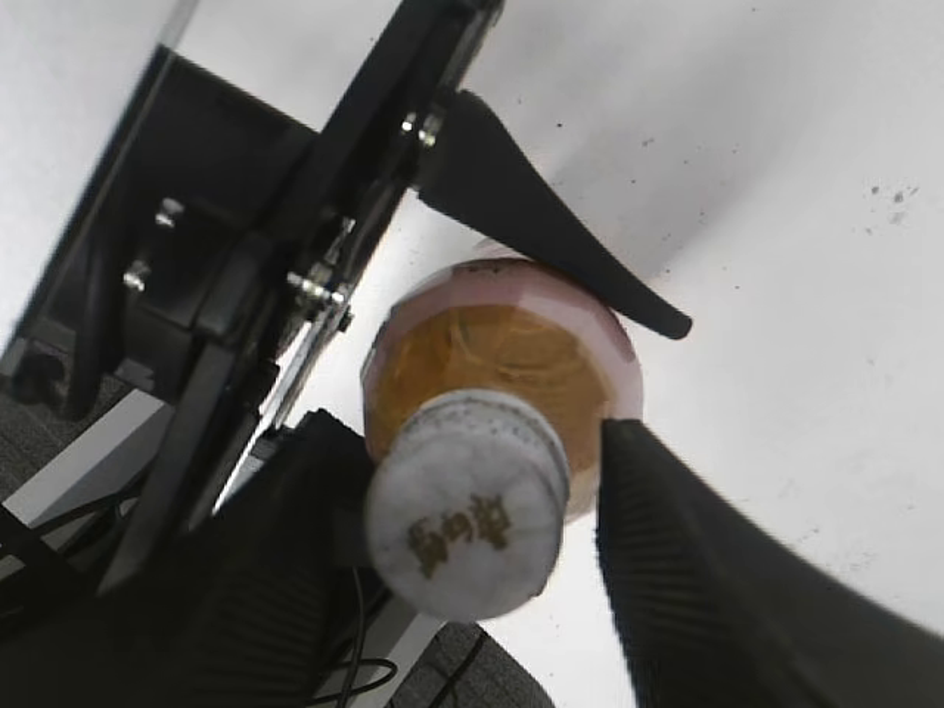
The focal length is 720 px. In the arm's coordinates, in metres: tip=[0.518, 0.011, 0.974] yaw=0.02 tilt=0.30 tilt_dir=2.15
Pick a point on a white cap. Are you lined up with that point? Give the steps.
White cap: at (465, 515)
Spot straight below the gripper: (468, 478)
Gap right in the picture ≈ 0.003 m
Gap up in the picture ≈ 0.004 m
Picture right, in the arm's axes = (cos(yaw), sin(yaw)) = (cos(0.02), sin(0.02)) = (1.000, 0.020)
Picture up, in the arm's axes = (-sin(yaw), cos(yaw)) = (-0.020, 1.000)
Move = gap right · picture right + gap up · picture up = 0.003 · (1.000, 0.020) + 0.004 · (-0.020, 1.000) = (0.003, 0.004) m
New position = tip + move = (0.518, 0.011) + (0.003, 0.004) = (0.521, 0.015) m
Length of the move = √(0.003² + 0.004²) = 0.005 m
Lined up (within 0.02 m)? 0.005 < 0.02, so yes
